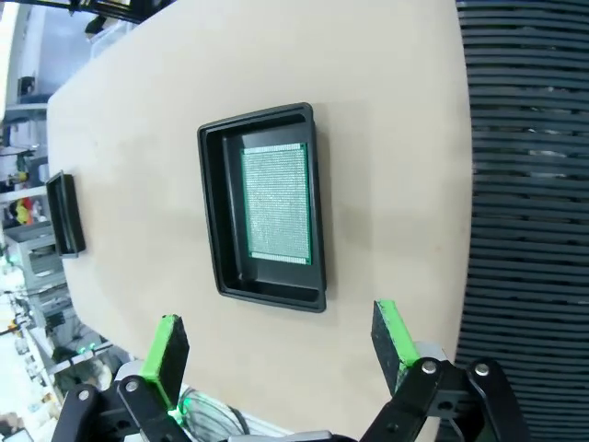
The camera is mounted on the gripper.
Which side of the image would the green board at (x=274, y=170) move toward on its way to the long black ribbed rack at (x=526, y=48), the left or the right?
Right
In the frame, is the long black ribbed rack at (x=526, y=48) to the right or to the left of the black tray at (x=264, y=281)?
Right
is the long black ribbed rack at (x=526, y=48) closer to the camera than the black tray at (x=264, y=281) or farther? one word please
Closer
